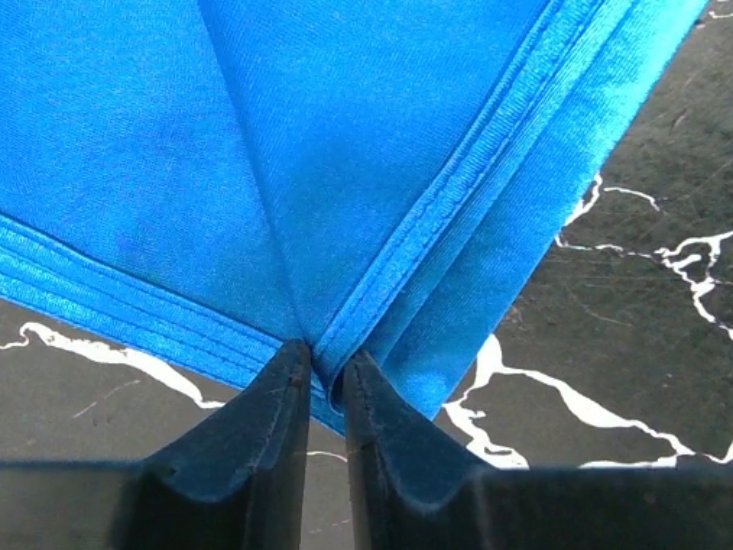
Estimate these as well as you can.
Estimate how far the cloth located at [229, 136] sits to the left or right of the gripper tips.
left by 2.0 cm

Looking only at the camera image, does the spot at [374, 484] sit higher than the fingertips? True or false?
false

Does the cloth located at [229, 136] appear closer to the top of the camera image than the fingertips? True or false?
true

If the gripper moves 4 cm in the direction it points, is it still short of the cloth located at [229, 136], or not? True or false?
false

